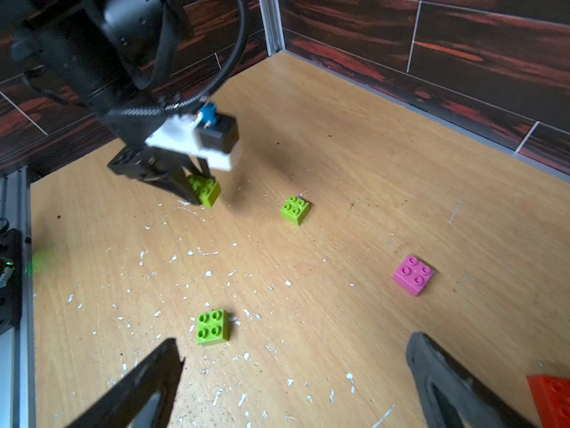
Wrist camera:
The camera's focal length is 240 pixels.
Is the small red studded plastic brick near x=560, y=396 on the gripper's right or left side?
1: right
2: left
1
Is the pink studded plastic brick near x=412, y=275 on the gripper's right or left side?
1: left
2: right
2
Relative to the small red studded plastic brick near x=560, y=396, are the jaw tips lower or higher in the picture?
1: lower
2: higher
2
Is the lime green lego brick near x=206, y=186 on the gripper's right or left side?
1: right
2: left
2
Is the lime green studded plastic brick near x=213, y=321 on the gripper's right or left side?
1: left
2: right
1
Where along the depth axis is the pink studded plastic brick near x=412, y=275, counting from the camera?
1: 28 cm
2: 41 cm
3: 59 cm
1
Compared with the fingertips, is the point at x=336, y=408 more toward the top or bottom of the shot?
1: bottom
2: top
1
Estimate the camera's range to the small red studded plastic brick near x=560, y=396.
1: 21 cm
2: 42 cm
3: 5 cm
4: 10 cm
1
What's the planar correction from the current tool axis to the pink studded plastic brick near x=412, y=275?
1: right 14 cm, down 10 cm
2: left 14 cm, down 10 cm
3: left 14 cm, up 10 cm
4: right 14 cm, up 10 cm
1
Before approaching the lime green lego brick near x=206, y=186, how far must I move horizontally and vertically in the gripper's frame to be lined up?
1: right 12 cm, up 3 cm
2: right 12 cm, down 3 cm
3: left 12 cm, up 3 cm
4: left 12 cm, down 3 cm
4
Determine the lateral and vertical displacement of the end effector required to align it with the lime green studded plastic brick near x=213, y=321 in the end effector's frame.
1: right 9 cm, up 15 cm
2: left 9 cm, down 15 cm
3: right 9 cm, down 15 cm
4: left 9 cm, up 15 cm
2
